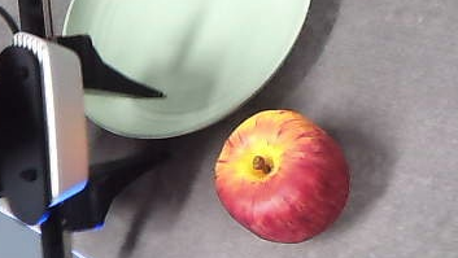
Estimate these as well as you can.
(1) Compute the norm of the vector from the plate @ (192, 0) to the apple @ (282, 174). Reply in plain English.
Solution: It comes to 206 millimetres.
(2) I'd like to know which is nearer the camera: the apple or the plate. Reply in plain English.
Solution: It looks like the apple is nearer.
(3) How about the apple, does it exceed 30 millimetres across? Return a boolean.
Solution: True
